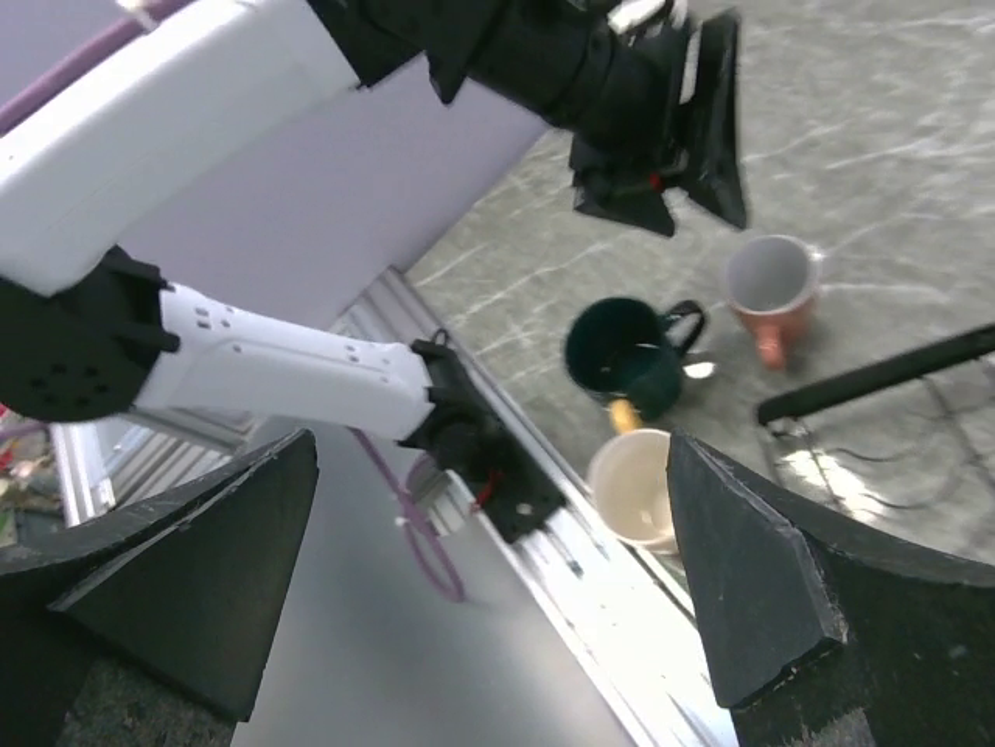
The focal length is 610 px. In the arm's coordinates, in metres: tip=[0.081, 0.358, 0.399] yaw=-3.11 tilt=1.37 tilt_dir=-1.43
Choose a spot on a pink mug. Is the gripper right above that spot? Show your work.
Pink mug: pixel (771, 276)
Going straight down, the gripper lands at: (745, 603)
Gap right in the picture ≈ 0.068 m
Gap up in the picture ≈ 0.239 m
Picture right, in the arm's axes = (cos(yaw), sin(yaw)) = (cos(-3.11), sin(-3.11)) = (-1.000, -0.032)
Picture up, in the arm's axes = (-sin(yaw), cos(yaw)) = (0.032, -1.000)
Move = gap right · picture right + gap up · picture up = 0.068 · (-1.000, -0.032) + 0.239 · (0.032, -1.000) = (-0.060, -0.241) m
New position = tip + move = (0.081, 0.358) + (-0.060, -0.241) = (0.021, 0.117) m
Distance to move = √((-0.060)² + (-0.241)²) = 0.248 m
Lined up (within 0.02 m)? 0.248 ≥ 0.02, so no
